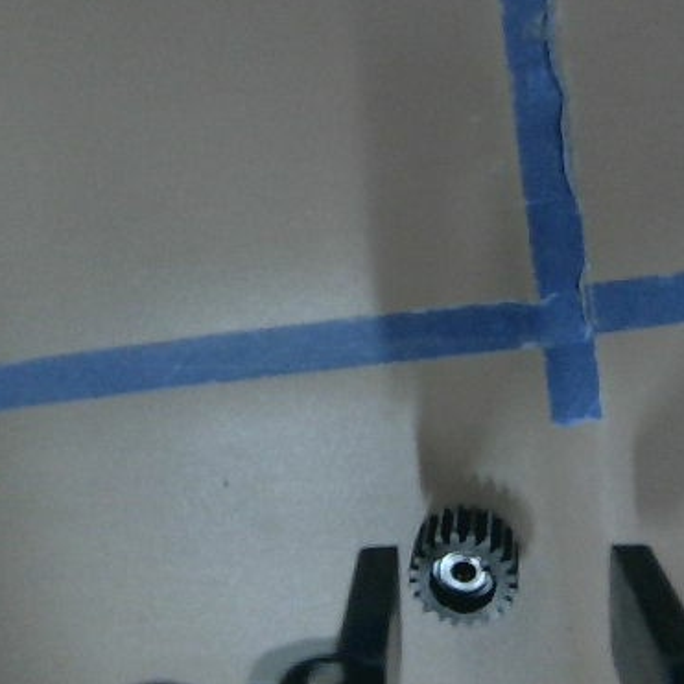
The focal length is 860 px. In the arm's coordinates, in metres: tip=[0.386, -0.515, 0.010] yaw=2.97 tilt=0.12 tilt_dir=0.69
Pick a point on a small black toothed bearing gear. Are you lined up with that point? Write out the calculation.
Small black toothed bearing gear: at (463, 568)
Going straight down, the gripper lands at: (504, 574)
Offset right in the picture: about -0.008 m
Offset up in the picture: about 0.000 m
Picture right, in the arm's axes = (cos(yaw), sin(yaw)) = (cos(2.97), sin(2.97)) = (-0.985, 0.171)
Picture up, in the arm's axes = (-sin(yaw), cos(yaw)) = (-0.171, -0.985)
Move = offset right * picture right + offset up * picture up = -0.008 * (-0.985, 0.171) + 0.000 * (-0.171, -0.985) = (0.008, -0.001) m
Target = tip + move = (0.386, -0.515) + (0.008, -0.001) = (0.394, -0.516) m
Length of the move = sqrt(0.008^2 + (-0.001)^2) = 0.008 m
Lined up (within 0.02 m)? 0.008 < 0.02, so yes
